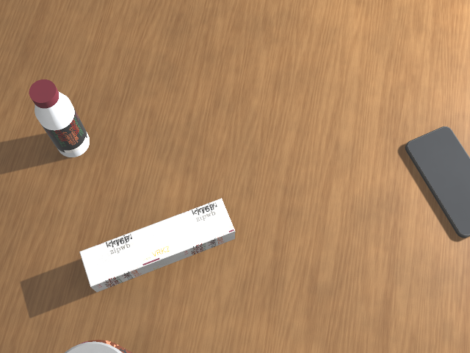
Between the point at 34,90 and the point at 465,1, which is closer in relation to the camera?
the point at 34,90

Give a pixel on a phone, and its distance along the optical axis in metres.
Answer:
(445,174), 0.766 metres

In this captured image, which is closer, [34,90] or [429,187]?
[34,90]

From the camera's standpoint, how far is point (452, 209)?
74.9 centimetres

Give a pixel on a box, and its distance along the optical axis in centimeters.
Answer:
(157,245), 70.1 centimeters

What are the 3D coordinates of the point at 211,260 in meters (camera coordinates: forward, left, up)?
(0.732, 0.030, -0.104)

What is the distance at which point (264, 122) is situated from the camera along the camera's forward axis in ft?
2.627

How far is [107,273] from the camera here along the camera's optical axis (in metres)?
0.688

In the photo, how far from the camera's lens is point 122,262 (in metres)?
0.693

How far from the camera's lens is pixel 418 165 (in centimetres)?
77.1

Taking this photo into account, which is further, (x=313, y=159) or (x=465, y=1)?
(x=465, y=1)

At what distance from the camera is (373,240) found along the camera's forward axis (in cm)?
74.2

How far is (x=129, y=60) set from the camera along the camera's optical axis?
83.5 centimetres

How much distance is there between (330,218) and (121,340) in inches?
11.68

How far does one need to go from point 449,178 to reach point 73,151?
48.7 centimetres

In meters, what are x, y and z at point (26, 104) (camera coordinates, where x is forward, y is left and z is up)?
(0.808, 0.285, 0.098)

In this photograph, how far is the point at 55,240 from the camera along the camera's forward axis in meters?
0.740

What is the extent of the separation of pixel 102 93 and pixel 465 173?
0.496 meters

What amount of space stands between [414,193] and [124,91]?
0.412 m
